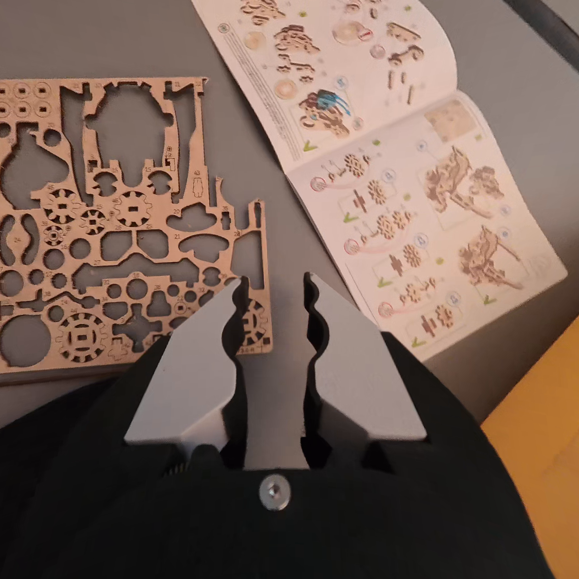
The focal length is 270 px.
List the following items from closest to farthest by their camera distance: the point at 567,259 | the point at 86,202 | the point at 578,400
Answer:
the point at 578,400, the point at 86,202, the point at 567,259

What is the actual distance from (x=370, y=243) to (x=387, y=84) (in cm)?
10.8

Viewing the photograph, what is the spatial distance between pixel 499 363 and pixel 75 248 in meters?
0.284

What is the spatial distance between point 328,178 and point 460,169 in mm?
92

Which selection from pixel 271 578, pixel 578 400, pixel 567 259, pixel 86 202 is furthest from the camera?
pixel 567 259

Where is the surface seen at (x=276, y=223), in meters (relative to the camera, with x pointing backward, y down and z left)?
(-0.183, -0.044, 0.009)

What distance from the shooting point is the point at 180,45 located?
0.190 m

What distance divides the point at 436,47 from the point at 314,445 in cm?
27.6

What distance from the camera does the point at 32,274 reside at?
0.162 meters

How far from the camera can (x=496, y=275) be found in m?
0.192

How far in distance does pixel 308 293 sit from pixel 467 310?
132 millimetres

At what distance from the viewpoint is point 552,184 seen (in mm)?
206

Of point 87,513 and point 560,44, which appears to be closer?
point 87,513

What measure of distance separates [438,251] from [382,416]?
15.6cm

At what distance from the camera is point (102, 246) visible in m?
0.169

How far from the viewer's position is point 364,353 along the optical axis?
8.6 centimetres

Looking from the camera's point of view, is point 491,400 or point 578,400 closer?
point 578,400

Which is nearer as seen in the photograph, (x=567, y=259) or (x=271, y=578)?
(x=271, y=578)

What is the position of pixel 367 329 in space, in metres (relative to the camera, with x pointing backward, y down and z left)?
(-0.097, 0.014, -0.027)

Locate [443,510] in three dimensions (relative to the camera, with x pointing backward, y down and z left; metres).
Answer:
(-0.047, 0.039, -0.027)

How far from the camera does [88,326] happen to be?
15.9 centimetres

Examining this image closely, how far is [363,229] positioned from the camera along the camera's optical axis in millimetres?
186

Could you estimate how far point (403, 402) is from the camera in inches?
2.78
